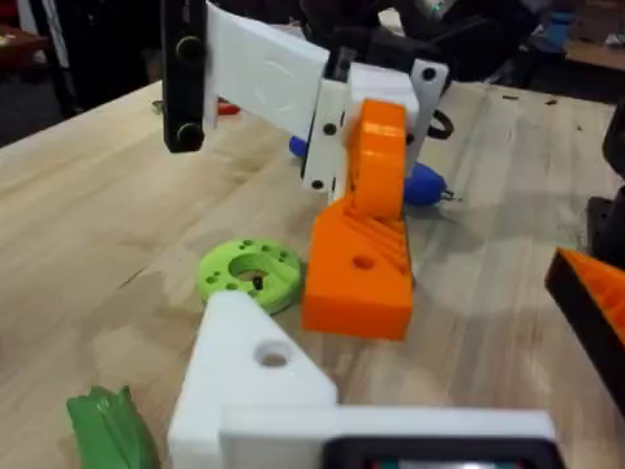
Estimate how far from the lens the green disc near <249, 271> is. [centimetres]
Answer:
43.0 cm.
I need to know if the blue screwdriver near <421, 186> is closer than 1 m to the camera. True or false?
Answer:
True.
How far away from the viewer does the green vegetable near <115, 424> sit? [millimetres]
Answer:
277 mm.
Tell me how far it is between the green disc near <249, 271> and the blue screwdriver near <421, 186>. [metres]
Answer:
0.208 m.
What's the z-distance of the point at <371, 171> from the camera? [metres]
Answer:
0.198 m.
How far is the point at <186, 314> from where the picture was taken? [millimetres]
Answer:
391 mm.
